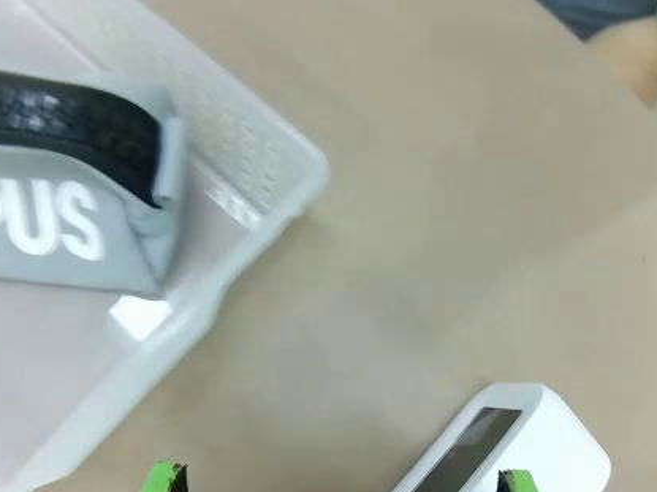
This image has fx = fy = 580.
<question>Point (298,407) is how far from the camera? Reply in plain English.</question>
<answer>The distance from the camera to point (298,407) is 25.4 cm.</answer>
<question>From where this photo was taken, how far away is point (496,46)? Reply in plain English.</question>
<answer>In this image, the depth of point (496,46) is roughly 30.7 cm.</answer>
<question>How far from the camera would you say point (489,190) is? Reply in plain English.</question>
<answer>Looking through the camera, point (489,190) is about 28.4 cm away.</answer>
<question>What depth does the camera see point (154,427) at? Reply in plain English.</question>
<answer>The z-distance from the camera to point (154,427) is 24.9 cm.</answer>
<question>Point (607,106) — depth? Reply in plain English.</question>
<answer>From the lens, point (607,106) is about 30.0 cm away.</answer>
<question>How far away from the viewer does point (358,51) sit? Reply in plain English.</question>
<answer>From where the picture was taken, point (358,51) is about 30.2 cm away.</answer>
